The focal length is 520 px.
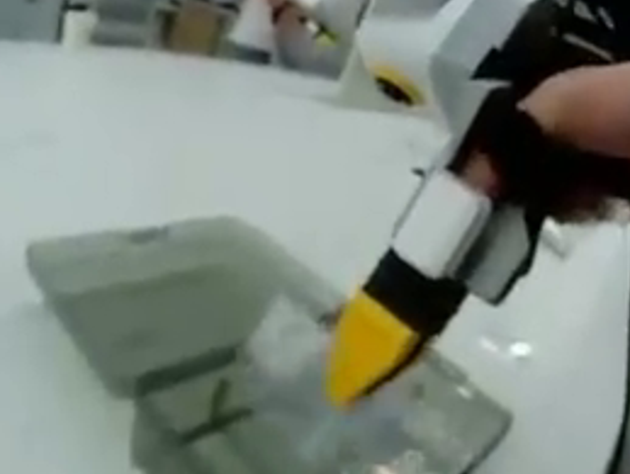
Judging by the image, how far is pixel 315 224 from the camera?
0.519 meters

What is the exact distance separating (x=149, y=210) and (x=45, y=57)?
630mm

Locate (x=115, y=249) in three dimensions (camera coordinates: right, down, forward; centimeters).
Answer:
(-12.0, 0.6, 29.7)

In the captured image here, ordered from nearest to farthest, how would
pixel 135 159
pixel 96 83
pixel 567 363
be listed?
pixel 567 363, pixel 135 159, pixel 96 83

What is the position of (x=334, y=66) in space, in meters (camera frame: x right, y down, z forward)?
(0.065, -0.558, 1.628)

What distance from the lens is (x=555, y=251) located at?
2.525 feet

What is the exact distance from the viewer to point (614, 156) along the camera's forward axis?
17.4 centimetres

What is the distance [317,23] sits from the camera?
1.499 m

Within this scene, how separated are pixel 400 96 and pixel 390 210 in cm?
42.5

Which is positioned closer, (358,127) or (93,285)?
(93,285)

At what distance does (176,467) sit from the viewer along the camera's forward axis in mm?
177

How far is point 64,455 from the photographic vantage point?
7.71 inches

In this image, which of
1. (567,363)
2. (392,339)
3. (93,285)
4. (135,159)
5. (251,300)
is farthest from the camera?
(135,159)

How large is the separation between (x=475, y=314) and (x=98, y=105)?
1.787 feet

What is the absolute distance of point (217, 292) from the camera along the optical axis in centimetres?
31.2

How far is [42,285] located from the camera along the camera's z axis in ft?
0.788

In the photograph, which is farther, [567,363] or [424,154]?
[424,154]

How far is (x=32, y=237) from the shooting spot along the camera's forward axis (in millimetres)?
335

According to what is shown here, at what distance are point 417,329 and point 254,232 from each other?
0.210 meters

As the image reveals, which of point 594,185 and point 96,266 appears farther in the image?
point 96,266

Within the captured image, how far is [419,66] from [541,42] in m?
0.050

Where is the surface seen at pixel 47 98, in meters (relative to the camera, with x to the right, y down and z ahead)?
(-0.359, -0.196, 0.618)

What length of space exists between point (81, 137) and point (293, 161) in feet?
0.902
